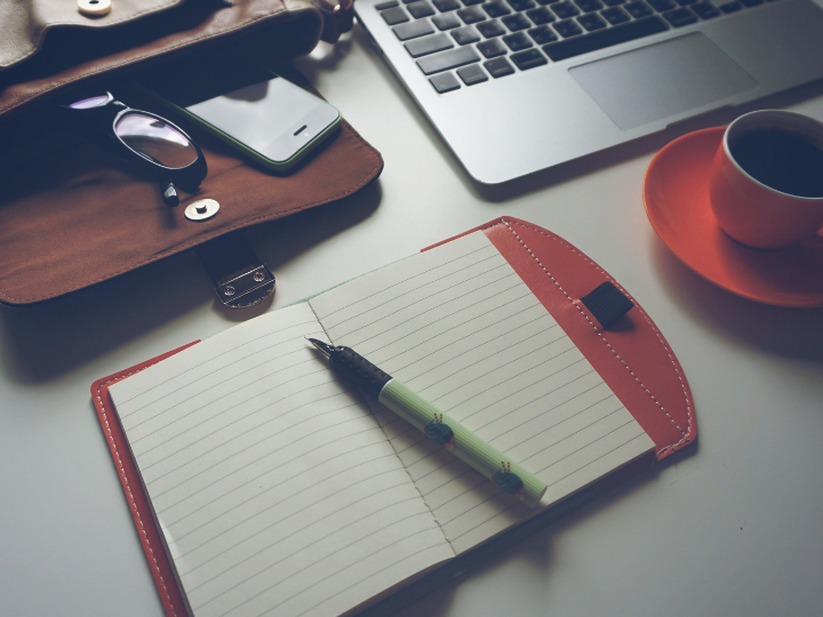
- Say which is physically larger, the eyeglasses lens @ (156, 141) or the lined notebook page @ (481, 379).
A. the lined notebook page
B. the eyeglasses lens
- A. the lined notebook page
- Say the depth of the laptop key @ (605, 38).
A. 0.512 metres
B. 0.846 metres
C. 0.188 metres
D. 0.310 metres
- A. 0.512 metres
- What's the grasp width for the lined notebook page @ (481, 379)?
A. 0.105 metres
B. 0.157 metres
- A. 0.105 metres
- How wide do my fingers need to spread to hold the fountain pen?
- 0.013 metres
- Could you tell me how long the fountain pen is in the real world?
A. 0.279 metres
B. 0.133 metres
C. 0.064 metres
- B. 0.133 metres
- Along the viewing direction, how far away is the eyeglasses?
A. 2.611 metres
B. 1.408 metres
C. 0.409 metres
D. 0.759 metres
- C. 0.409 metres
